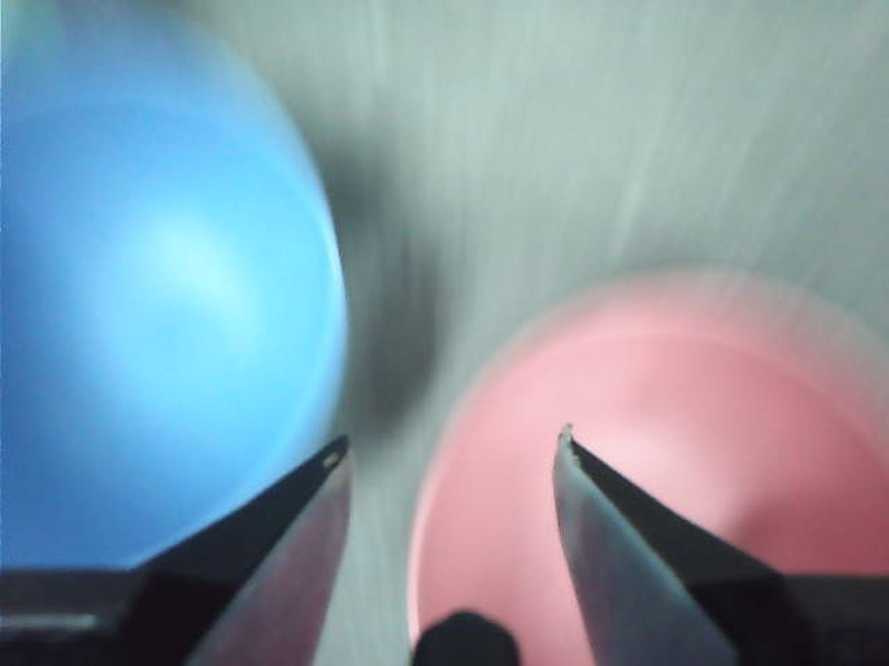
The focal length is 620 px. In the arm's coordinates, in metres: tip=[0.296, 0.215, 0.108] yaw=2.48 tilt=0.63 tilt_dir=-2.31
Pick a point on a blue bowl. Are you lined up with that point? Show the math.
Blue bowl: pixel (154, 307)
Where the gripper would land if lowered vertically: (438, 469)
Gap right in the picture: about -0.106 m
Gap up in the picture: about 0.057 m
Picture right, in the arm's axes = (cos(yaw), sin(yaw)) = (cos(2.48), sin(2.48)) = (-0.789, 0.614)
Picture up, in the arm's axes = (-sin(yaw), cos(yaw)) = (-0.614, -0.789)
Move = gap right * picture right + gap up * picture up = -0.106 * (-0.789, 0.614) + 0.057 * (-0.614, -0.789) = (0.049, -0.110) m
Goal = tip + move = (0.296, 0.215) + (0.049, -0.110) = (0.345, 0.105) m
Length of the move = sqrt(0.049^2 + (-0.110)^2) = 0.120 m
Lined up (within 0.02 m)? 0.120 >= 0.02, so no
